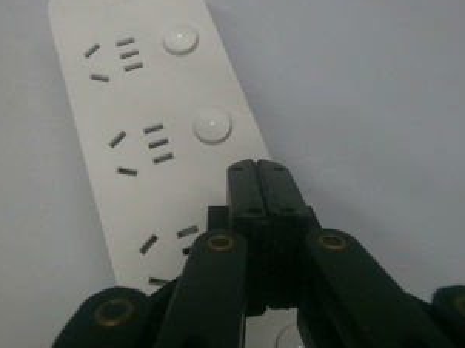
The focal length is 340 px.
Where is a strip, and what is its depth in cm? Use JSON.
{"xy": [139, 103], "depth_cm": 13.1}
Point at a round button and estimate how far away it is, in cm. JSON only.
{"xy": [213, 125], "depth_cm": 12.8}
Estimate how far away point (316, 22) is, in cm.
18.3
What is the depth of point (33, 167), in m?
0.155
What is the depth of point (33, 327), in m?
0.136
